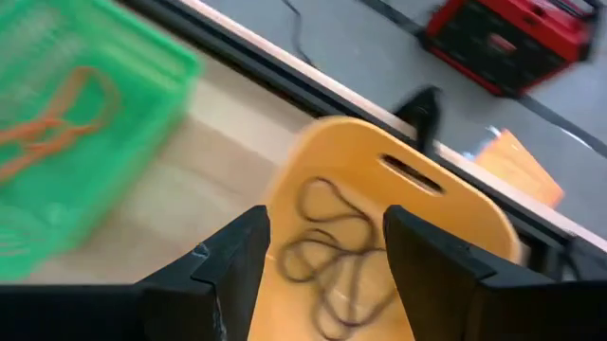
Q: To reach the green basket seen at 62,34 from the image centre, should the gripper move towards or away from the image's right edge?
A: away from
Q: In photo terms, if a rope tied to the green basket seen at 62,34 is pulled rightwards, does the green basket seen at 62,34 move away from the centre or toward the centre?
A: toward the centre
